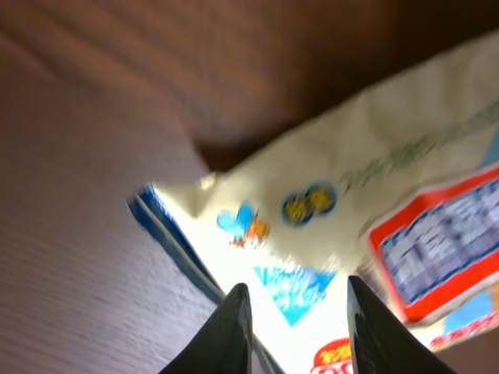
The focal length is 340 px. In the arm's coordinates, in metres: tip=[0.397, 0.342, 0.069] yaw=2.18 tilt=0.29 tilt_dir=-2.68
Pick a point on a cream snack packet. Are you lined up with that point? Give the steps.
Cream snack packet: at (441, 191)
Where the gripper would land: (284, 256)
Error right in the picture ≈ 0.064 m
Error up in the picture ≈ 0.026 m
Picture right, in the arm's axes = (cos(yaw), sin(yaw)) = (cos(2.18), sin(2.18)) = (-0.572, 0.820)
Picture up, in the arm's axes = (-sin(yaw), cos(yaw)) = (-0.820, -0.572)
Move = error right · picture right + error up · picture up = 0.064 · (-0.572, 0.820) + 0.026 · (-0.820, -0.572) = (-0.058, 0.038) m
Goal = tip + move = (0.397, 0.342) + (-0.058, 0.038) = (0.339, 0.380) m
Distance to move = √((-0.058)² + 0.038²) = 0.069 m
Lined up (within 0.02 m)? 0.069 ≥ 0.02, so no
